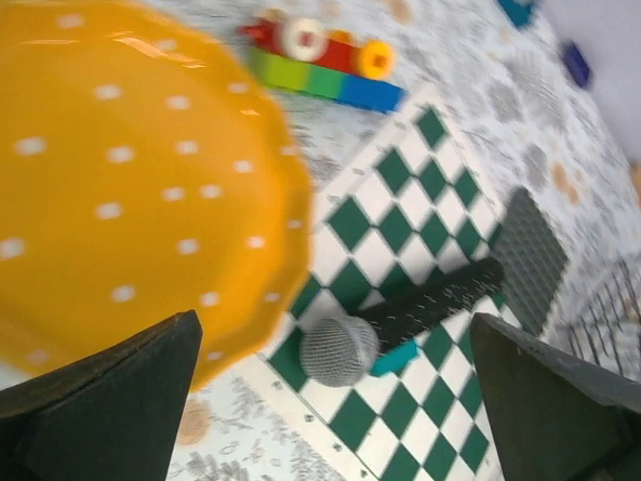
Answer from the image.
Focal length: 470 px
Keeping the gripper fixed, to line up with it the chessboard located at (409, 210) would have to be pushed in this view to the left.
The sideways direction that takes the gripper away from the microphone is left.
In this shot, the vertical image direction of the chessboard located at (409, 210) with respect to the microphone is up.
